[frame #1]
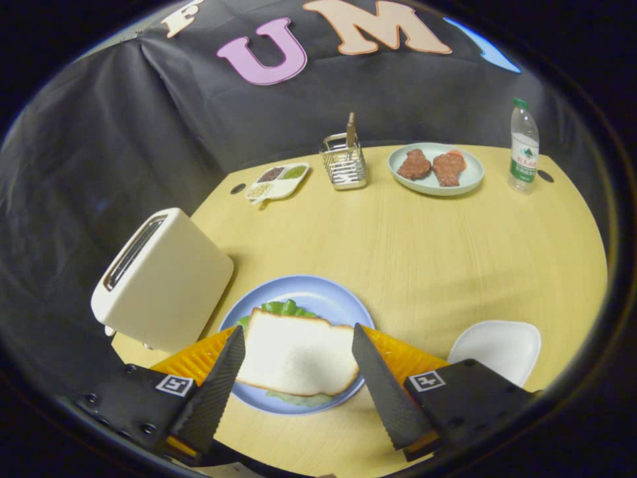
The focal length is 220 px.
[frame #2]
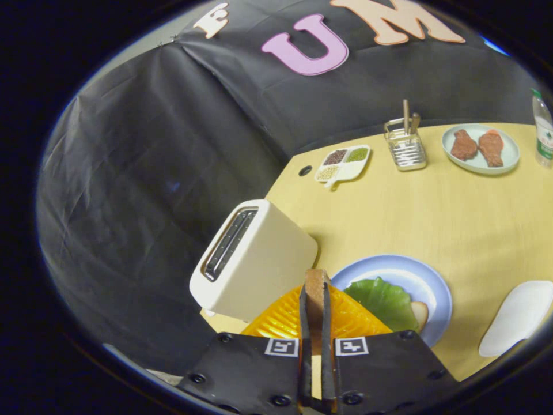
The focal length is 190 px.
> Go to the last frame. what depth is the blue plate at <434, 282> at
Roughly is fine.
The blue plate at <434, 282> appears at a camera distance of 168 millimetres.
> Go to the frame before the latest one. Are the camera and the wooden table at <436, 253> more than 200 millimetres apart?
Yes
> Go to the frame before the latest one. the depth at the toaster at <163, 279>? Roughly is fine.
The toaster at <163, 279> sits 239 millimetres from the camera.
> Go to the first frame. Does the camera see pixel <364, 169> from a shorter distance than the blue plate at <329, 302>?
No
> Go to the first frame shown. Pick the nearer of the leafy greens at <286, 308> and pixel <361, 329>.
Comparing the leafy greens at <286, 308> with pixel <361, 329>, the nearer to the camera is pixel <361, 329>.
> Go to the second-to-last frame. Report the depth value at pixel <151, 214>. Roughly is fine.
Along the camera's viewing axis, pixel <151, 214> is 674 millimetres out.
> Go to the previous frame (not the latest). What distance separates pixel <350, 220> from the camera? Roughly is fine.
The z-distance from the camera to pixel <350, 220> is 388 millimetres.
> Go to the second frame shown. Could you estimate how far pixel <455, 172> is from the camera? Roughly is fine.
The distance from the camera to pixel <455, 172> is 254 millimetres.
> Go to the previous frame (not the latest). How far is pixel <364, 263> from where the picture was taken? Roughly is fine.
Looking through the camera, pixel <364, 263> is about 315 millimetres away.
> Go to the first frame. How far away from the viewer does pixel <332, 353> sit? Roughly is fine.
Pixel <332, 353> lies at roughly 199 millimetres from the camera.
